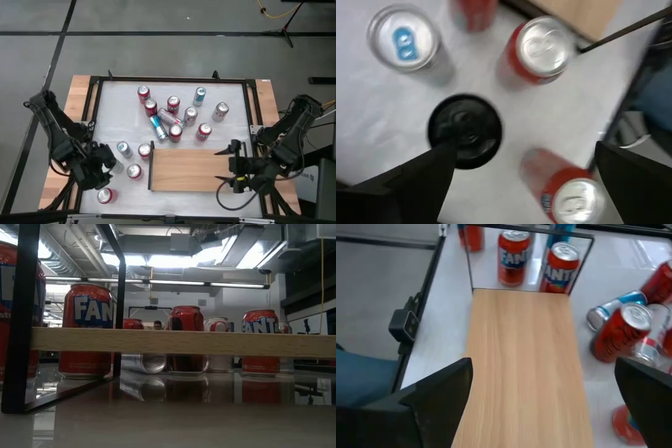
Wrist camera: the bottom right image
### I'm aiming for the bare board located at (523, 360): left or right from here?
From what I can see, left.

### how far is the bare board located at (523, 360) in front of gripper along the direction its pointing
About 20.3 cm.

